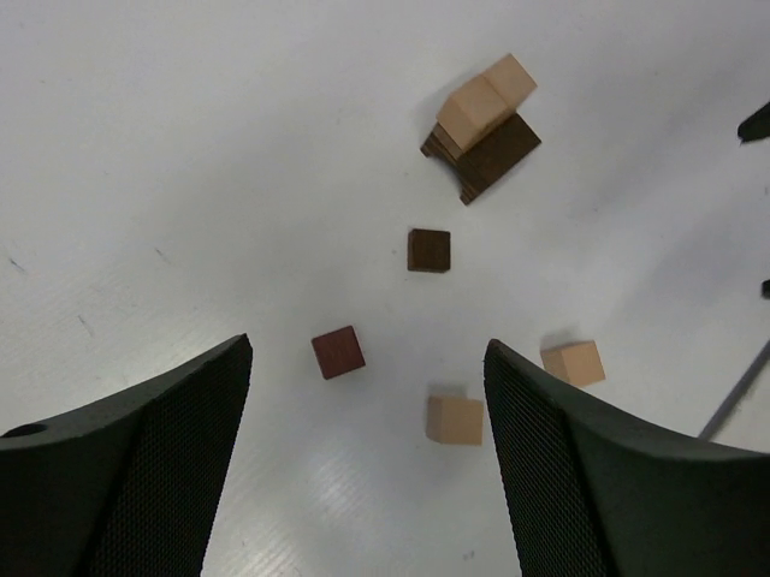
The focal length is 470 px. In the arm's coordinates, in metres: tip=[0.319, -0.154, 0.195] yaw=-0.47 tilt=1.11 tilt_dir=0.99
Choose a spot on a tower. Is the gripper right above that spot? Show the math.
Tower: pixel (481, 130)
Spot straight below the gripper: (323, 371)
Error right in the image ≈ 0.095 m
Error up in the image ≈ 0.156 m
Image right, in the arm's axes = (cos(yaw), sin(yaw)) = (cos(-0.47), sin(-0.47)) = (0.892, -0.453)
Image up, in the arm's axes = (-sin(yaw), cos(yaw)) = (0.453, 0.892)
Move = error right × image right + error up × image up = 0.095 × (0.892, -0.453) + 0.156 × (0.453, 0.892) = (0.155, 0.096) m
Goal = tip + move = (0.319, -0.154) + (0.155, 0.096) = (0.474, -0.058) m
Length of the move = √(0.155² + 0.096²) = 0.182 m
Lined up (within 0.02 m)? 0.182 ≥ 0.02, so no
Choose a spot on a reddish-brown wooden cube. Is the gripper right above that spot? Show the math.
Reddish-brown wooden cube: pixel (338, 352)
Spot straight below the gripper: (323, 371)
Error right in the image ≈ 0.011 m
Error up in the image ≈ 0.012 m
Image right, in the arm's axes = (cos(yaw), sin(yaw)) = (cos(-0.47), sin(-0.47)) = (0.892, -0.453)
Image up, in the arm's axes = (-sin(yaw), cos(yaw)) = (0.453, 0.892)
Move = error right × image right + error up × image up = 0.011 × (0.892, -0.453) + 0.012 × (0.453, 0.892) = (0.015, 0.006) m
Goal = tip + move = (0.319, -0.154) + (0.015, 0.006) = (0.334, -0.148) m
Length of the move = √(0.015² + 0.006²) = 0.016 m
Lined up (within 0.02 m)? 0.016 < 0.02, so yes
